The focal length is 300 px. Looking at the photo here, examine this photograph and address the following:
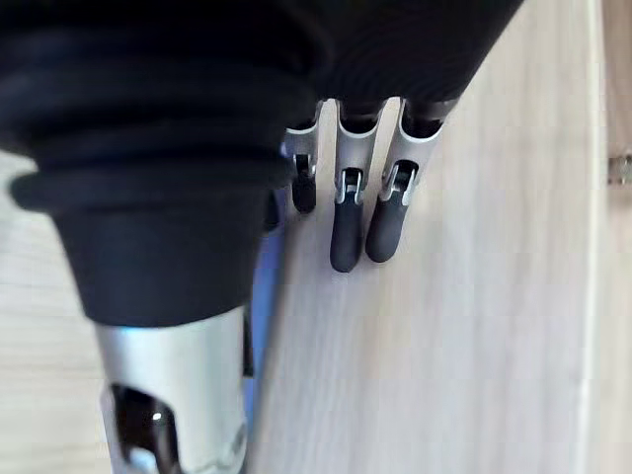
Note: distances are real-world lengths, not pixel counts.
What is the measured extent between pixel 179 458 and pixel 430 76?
116 millimetres

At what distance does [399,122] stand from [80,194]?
9.4 centimetres

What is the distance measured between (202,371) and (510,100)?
14.6 centimetres

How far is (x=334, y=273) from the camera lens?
14.8cm

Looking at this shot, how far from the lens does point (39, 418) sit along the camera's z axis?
254mm

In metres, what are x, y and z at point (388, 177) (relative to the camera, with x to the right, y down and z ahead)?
(0.031, -0.028, 0.115)

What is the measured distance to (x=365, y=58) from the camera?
0.06 m

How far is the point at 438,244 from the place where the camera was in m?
0.12

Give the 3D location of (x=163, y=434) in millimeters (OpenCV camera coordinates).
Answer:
(-39, 51, 80)

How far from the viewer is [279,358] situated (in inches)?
6.06

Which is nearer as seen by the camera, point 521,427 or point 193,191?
point 193,191

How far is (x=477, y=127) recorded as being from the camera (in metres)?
0.12

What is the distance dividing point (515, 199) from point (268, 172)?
0.09 meters

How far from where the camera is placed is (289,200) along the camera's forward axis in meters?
0.18

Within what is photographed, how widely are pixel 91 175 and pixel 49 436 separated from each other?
12.86 inches

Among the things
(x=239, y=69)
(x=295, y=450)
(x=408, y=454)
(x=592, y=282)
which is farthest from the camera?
(x=295, y=450)

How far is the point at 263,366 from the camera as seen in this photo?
169 millimetres

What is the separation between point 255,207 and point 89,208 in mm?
35

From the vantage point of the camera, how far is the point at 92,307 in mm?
74

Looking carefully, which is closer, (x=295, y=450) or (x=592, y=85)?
(x=592, y=85)

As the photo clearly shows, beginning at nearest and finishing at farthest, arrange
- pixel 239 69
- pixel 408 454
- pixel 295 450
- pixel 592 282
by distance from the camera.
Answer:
pixel 239 69 → pixel 592 282 → pixel 408 454 → pixel 295 450

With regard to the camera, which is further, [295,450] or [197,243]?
[295,450]

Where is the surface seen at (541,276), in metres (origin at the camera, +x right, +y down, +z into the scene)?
(0.076, 0.009, 0.095)
